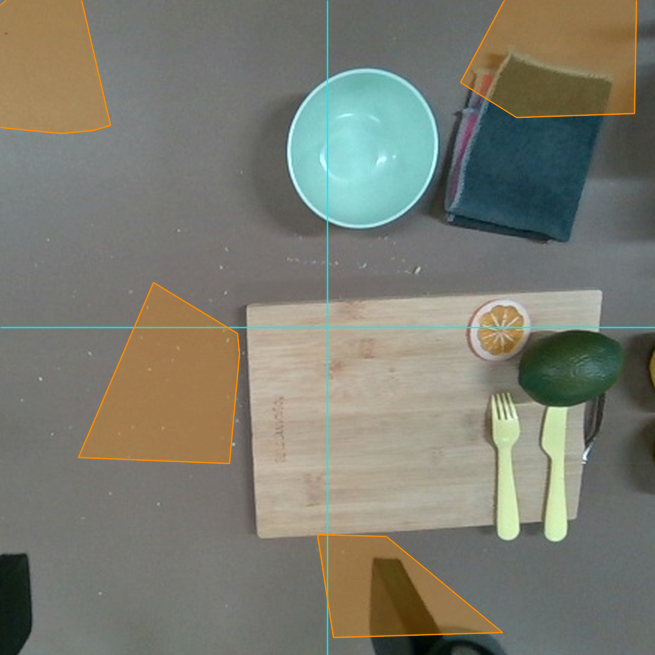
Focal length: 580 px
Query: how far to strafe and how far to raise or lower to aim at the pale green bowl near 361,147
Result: 11.4 cm right, 20.4 cm up
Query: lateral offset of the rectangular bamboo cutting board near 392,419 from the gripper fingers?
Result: 15.7 cm right
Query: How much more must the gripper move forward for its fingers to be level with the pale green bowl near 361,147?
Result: 35.7 cm
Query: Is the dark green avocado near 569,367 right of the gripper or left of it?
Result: right
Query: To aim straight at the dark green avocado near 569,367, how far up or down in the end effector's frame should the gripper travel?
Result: 1.7 cm up
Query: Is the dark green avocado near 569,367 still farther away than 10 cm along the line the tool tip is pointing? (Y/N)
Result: Y
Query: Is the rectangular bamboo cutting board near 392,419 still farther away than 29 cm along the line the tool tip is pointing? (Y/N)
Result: Y
